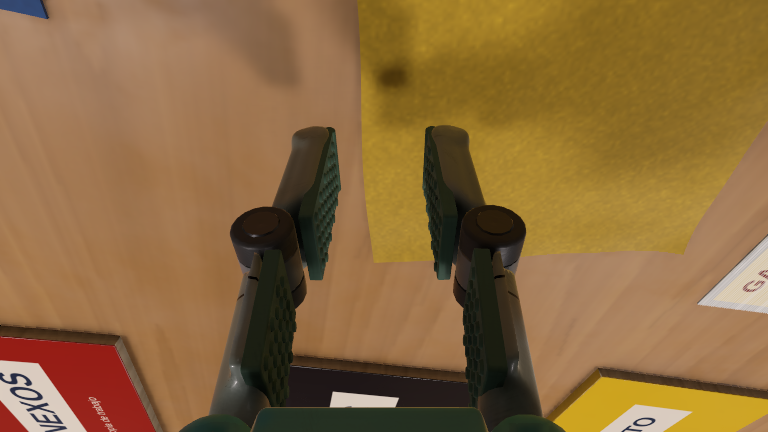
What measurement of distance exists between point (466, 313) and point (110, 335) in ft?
0.881

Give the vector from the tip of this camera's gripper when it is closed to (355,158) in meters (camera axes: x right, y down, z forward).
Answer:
(-0.011, -0.015, 0.055)

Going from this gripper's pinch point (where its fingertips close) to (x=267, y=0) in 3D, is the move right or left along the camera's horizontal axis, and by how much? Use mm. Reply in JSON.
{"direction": "left", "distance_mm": 39}

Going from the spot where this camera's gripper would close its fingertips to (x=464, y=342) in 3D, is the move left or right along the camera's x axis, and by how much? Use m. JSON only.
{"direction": "right", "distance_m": 0.020}

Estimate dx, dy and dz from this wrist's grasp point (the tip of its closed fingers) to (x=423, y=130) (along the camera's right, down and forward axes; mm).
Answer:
(17, -25, 45)

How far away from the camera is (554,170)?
0.634 ft

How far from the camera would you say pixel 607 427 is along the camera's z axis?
0.346 m

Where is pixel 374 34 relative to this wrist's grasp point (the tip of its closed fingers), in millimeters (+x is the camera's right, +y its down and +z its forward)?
(-2, -54, 19)

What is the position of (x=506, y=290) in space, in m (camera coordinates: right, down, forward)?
(0.025, 0.015, 0.089)

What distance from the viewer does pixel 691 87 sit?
16.7 cm

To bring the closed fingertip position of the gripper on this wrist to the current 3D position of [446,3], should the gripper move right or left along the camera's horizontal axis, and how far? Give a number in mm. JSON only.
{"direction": "right", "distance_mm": 22}

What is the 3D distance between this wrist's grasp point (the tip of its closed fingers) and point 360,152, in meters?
0.057

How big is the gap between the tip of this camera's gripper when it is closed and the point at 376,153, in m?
0.054

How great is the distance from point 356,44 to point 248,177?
7.9 centimetres

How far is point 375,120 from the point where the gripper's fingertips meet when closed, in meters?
0.050

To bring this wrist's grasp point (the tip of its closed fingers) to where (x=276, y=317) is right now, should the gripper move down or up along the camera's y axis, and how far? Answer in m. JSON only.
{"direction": "down", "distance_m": 0.031}

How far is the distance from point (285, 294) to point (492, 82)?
115mm

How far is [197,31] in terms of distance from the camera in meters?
0.157

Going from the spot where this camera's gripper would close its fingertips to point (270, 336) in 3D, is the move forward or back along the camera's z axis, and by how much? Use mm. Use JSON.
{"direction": "back", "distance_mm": 51}

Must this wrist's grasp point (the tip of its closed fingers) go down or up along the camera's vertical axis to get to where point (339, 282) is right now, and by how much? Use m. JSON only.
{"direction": "down", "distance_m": 0.047}
